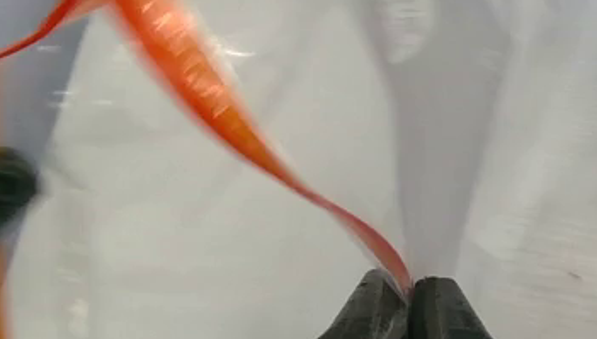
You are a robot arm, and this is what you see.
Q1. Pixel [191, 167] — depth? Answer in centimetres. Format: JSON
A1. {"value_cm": 57.1}

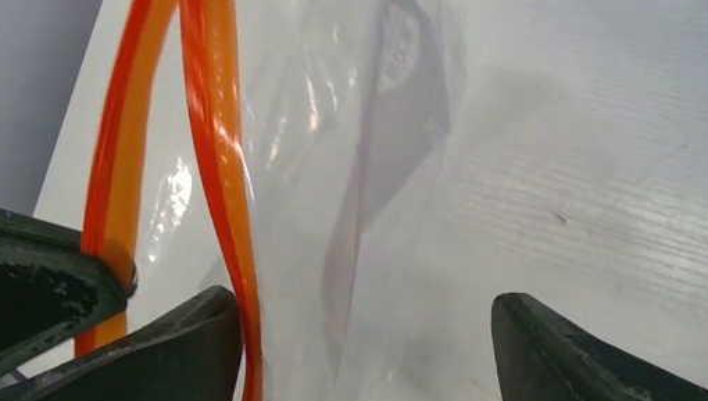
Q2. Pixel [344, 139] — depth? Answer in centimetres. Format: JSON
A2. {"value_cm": 42.8}

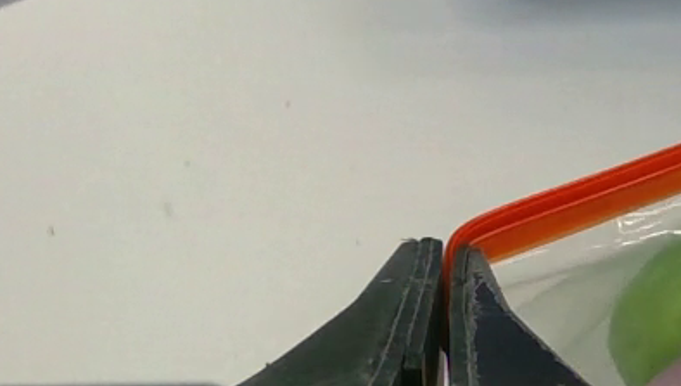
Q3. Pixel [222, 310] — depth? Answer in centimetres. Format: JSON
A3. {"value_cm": 44.2}

